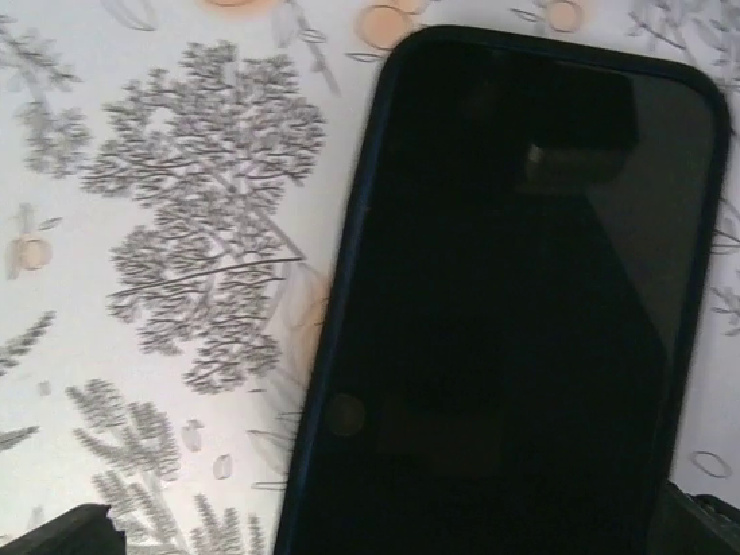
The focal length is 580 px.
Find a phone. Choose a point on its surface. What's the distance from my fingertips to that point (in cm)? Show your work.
Where the fingertips would meet: at (399, 534), depth ≈ 9.5 cm
Phone: at (491, 411), depth ≈ 12.5 cm
Ahead = object depth - fingertip depth = 12.5 - 9.5 = 3.0 cm
Right of the fingertips ≈ 2.0 cm
Down from the fingertips ≈ -1.6 cm
Distance = sqrt(ahead^2 + right^2 + down^2) = sqrt(3.0^2 + 2.0^2 + (-1.6)^2) = 3.9 cm
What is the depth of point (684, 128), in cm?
12.1
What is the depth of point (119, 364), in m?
0.139
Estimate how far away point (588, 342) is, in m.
0.123
